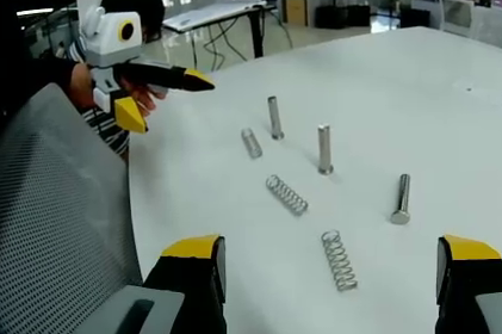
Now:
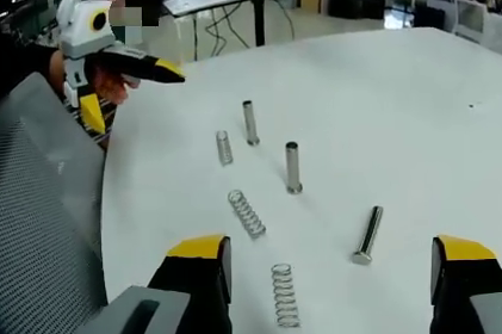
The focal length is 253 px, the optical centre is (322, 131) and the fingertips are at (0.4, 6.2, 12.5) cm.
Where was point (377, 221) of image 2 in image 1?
[407, 186]
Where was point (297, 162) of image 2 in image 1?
[329, 145]
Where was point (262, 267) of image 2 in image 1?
[309, 240]
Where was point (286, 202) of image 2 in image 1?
[320, 181]
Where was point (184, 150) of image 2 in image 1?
[212, 151]
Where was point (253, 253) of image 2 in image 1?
[297, 229]
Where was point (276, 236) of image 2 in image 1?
[317, 211]
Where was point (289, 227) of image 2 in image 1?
[328, 202]
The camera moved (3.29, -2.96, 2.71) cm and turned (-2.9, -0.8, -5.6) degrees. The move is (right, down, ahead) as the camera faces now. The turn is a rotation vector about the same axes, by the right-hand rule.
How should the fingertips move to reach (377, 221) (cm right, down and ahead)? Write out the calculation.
Match in image 1: (407, 186)
Lens distortion: small
Corrected for the turn = (407, 186) rotated by (2.9, 0.8, 5.6) degrees = (405, 181)
Shift in y = 181 - 221 = -40 px
Pixels from centre = 181 - 131 = 50 px
Depth = (focal length × move down - pixels from centre × move ahead) / shift = (253 × (-2.96) - 50 × 2.71) / (-40) = (-748.88 - 135.5) / (-40) = -884.38 / (-40) = 22.1 cm
Right of the camera ≈ 5.2 cm
Down from the camera ≈ 8.4 cm
From the fingertips = (right, down, depth) - fingertips = (5.2, 8.4, 22.1) - (0.4, 6.2, 12.5) = (4.8, 2.2, 9.6) cm
Between the fingers? no
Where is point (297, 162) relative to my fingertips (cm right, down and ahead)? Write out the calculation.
Match in image 1: (329, 145)
Lens distortion: small
Corrected for the turn = (329, 145) rotated by (2.9, 0.8, 5.6) degrees = (332, 133)
Shift in x = 332 - 297 = 35 px
Pixels from centre = 332 - 322 = 10 px
Depth = (focal length × move right - pixels from centre × move ahead) / shift = (253 × 3.29 - 10 × 2.71) / 35 = (832.37 - 27.1) / 35 = 805.27 / 35 = 23.0 cm
Right of the camera = (x - centre x) × depth / focal length = (297 - 322) × 23.0 / 253 = -2.3 cm
Down from the camera = (y - centre y) × depth / focal length = (162 - 131) × 23.0 / 253 = 2.8 cm
From the fingertips = (right, down, depth) - fingertips = (-2.3, 2.8, 23.0) - (0.4, 6.2, 12.5) = (-2.7, -3.4, 10.5) cm
Between the fingers? no
